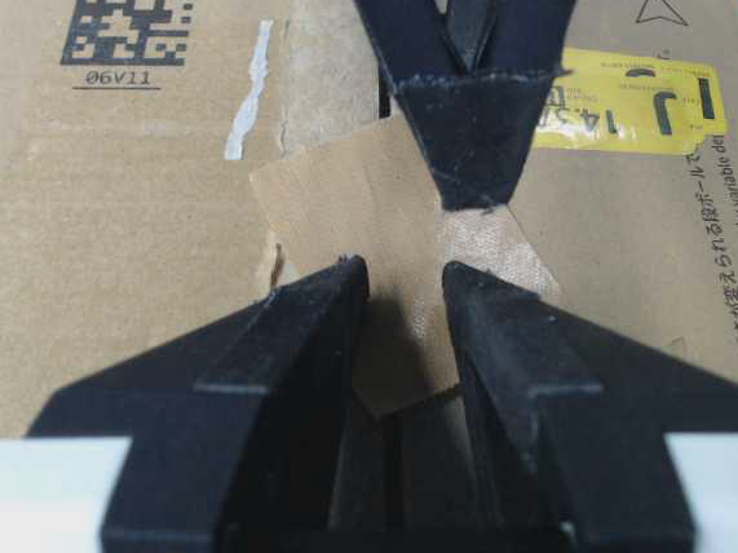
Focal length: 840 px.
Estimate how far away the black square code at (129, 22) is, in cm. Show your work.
Actual span ≈ 3.0 cm
Endpoints: (70, 22), (191, 24)
Span in pixels = √((191 − 70)² + (24 − 22)²) = 121 px
Depth = focal length × actual span / span in pixels = 840 × 3.0 / 121 = 20.8 cm
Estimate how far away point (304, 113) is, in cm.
19.6
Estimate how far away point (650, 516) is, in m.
0.067
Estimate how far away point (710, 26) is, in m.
0.227
